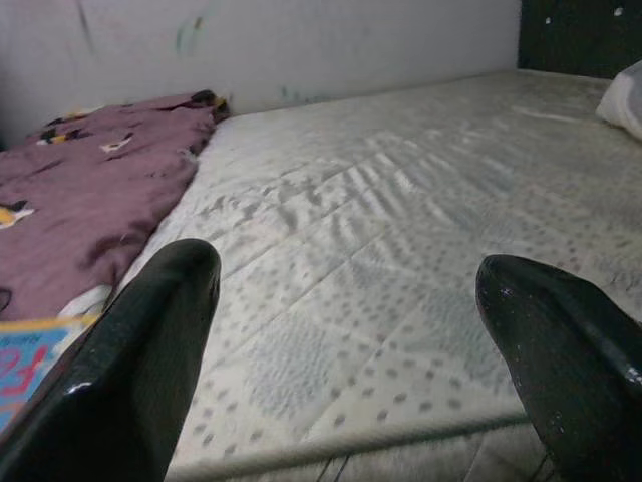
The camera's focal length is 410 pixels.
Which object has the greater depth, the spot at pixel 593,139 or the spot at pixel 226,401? The spot at pixel 593,139.
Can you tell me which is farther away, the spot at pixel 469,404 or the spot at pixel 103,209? The spot at pixel 103,209.
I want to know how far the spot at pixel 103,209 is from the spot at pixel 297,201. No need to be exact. About 30 cm.
